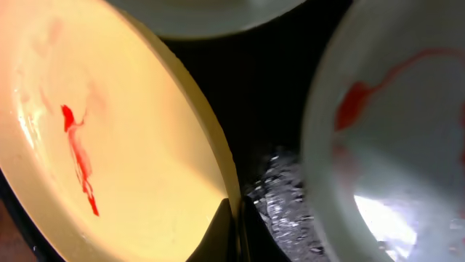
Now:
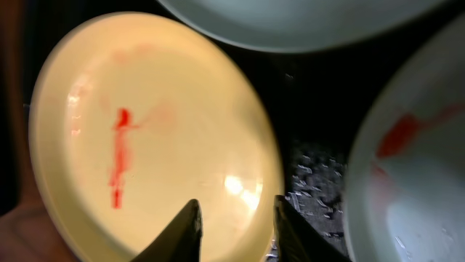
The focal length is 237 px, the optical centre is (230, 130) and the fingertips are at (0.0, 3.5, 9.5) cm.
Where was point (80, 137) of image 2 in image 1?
[42, 144]
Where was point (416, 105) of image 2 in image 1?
[363, 71]
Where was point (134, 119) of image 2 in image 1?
[76, 116]
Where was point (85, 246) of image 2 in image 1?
out of view
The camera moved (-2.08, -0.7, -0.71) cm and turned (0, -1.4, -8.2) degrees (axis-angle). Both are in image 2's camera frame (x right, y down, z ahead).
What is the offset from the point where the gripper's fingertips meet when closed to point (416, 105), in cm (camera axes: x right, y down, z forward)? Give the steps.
Same point in image 1: (363, 71)
Lens distortion: small
With the camera's turn undone = (363, 71) rotated by (0, 1.4, 8.2) degrees = (378, 90)
Disparity in x = 378 - 416 = -38 px
Pixels from centre = 378 - 230 = 148 px
Depth = (focal length * move right - pixels from centre * move ahead) / disparity = (237 * (-2.08) - 148 * (-0.71)) / (-38) = (-492.96 - (-105.08)) / (-38) = -387.88 / (-38) = 10.2 cm
Right of the camera = (x - centre x) * depth / focal length = (416 - 230) * 10.2 / 237 = 8.0 cm
Down from the camera = (y - centre y) * depth / focal length = (105 - 130) * 10.2 / 237 = -1.1 cm
Offset = (right, down, depth) - fingertips = (8.0, -1.1, 10.2) - (0.0, 3.5, 9.5) = (8.0, -4.6, 0.7) cm
Would the fingertips close on that exact spot? no
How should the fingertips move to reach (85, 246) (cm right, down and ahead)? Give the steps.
Same point in image 1: out of view, so can't triangulate
Depth by eye ~ 18.1 cm
Right of the camera ~ -11.2 cm
Down from the camera ~ 9.0 cm
Offset = (right, down, depth) - fingertips = (-11.2, 9.0, 18.1) - (0.0, 3.5, 9.5) = (-11.2, 5.5, 8.6) cm
Would the fingertips close on that exact spot? no
